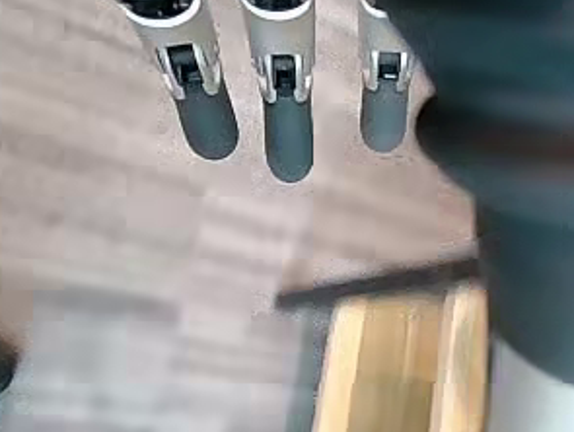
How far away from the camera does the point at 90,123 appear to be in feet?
1.93

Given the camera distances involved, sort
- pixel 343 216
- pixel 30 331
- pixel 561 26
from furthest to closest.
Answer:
pixel 343 216
pixel 30 331
pixel 561 26

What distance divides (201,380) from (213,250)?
0.14 meters

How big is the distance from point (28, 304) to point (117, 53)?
260 millimetres

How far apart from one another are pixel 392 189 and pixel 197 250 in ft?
0.89

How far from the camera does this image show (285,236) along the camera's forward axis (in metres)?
0.67

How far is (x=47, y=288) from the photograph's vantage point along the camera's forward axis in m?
0.55

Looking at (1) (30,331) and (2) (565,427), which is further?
(1) (30,331)

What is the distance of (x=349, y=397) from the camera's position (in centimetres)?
55.3

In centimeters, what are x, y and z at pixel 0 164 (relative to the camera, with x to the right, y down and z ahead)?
(-25.5, -4.5, 54.9)

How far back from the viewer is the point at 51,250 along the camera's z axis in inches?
21.92

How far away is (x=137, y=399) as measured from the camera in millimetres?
568

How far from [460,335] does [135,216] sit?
1.117ft

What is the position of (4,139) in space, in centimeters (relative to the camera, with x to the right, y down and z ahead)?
(-25.3, -6.8, 55.4)

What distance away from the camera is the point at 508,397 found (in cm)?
6.4

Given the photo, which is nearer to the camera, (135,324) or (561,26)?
(561,26)

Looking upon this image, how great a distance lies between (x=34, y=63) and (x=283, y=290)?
32.6cm

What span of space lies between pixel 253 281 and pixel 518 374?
0.59m

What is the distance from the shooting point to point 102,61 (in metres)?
0.60

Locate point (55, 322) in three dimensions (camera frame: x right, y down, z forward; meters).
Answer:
(-0.210, 0.098, 0.549)

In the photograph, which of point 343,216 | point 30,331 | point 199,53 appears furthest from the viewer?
point 343,216

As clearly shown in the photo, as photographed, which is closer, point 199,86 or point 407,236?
point 199,86

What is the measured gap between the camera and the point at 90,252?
571mm
